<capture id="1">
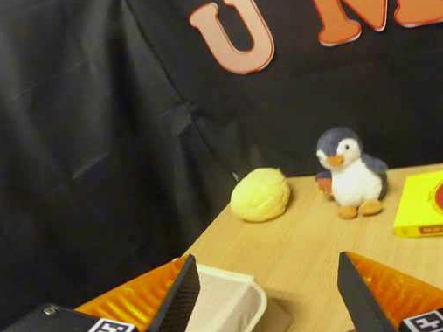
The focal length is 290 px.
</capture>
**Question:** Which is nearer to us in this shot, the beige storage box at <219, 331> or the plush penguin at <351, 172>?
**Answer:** The beige storage box

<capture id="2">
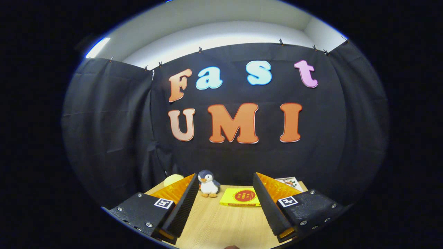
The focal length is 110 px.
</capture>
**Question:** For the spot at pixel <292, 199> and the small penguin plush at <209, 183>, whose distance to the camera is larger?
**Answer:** The small penguin plush at <209, 183>

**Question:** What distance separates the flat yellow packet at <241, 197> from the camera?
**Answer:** 52.6 cm

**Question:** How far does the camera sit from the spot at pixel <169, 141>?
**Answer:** 104.6 cm

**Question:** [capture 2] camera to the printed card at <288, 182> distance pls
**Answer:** 55.6 cm

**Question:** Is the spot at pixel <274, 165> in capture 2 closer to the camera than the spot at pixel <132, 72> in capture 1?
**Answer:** Yes

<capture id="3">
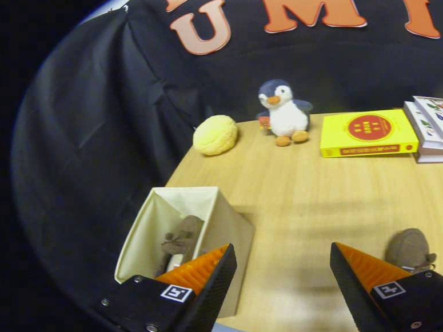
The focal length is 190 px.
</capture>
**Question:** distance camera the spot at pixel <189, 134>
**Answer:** 118.9 cm

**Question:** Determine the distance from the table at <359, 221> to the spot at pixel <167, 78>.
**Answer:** 115.7 cm

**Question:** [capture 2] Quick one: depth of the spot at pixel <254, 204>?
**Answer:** 45.5 cm

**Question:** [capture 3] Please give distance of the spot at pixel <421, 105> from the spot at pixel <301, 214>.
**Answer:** 53.2 cm

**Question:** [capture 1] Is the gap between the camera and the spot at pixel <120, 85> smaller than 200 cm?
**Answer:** Yes

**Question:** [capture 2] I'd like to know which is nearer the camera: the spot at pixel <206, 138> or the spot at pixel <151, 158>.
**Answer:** The spot at pixel <206, 138>

